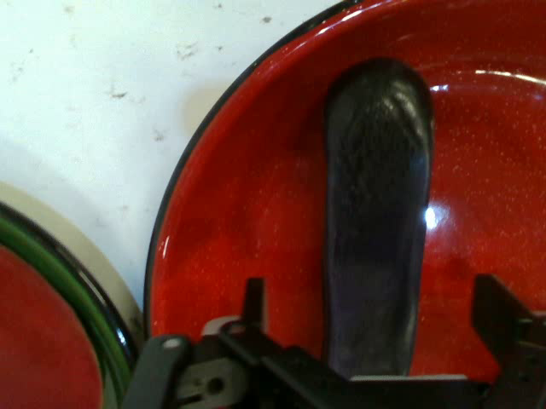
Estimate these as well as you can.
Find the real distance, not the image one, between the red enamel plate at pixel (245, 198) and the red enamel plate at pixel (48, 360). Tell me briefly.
It's about 10.9 centimeters.
